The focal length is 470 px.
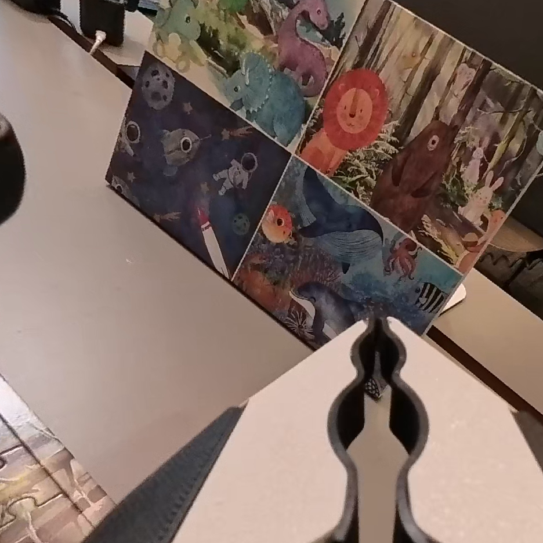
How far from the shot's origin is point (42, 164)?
0.464 m

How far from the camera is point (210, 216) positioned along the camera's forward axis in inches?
15.97

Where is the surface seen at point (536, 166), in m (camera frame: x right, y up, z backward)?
(0.157, 0.062, -0.265)

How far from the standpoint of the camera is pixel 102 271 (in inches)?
14.73

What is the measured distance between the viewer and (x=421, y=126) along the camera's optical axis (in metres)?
0.307

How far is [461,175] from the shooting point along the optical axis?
0.292m

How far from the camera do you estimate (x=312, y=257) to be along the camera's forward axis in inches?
14.02

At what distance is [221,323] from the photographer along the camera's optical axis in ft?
1.177

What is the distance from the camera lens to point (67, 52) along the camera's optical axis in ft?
2.198

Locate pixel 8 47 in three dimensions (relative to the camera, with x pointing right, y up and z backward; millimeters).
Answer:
(-262, 224, -632)

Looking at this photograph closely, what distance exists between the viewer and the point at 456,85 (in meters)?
0.293
